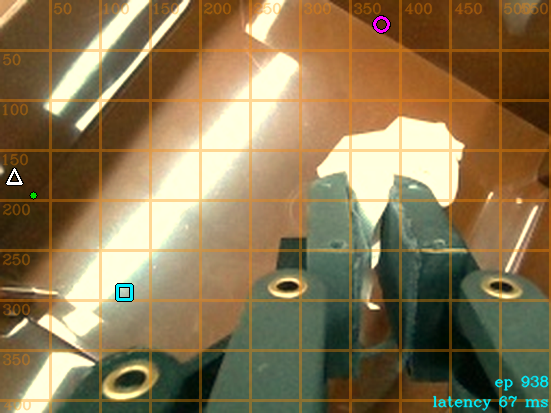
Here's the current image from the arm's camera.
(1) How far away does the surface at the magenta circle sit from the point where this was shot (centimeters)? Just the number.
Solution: 13.9
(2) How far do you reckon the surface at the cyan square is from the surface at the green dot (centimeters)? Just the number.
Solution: 3.4
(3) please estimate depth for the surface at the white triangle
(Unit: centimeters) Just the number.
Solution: 11.5
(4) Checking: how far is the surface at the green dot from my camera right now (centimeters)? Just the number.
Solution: 12.7
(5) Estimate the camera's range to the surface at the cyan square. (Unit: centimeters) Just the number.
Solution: 12.6
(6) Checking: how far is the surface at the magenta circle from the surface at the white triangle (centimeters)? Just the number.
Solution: 10.8
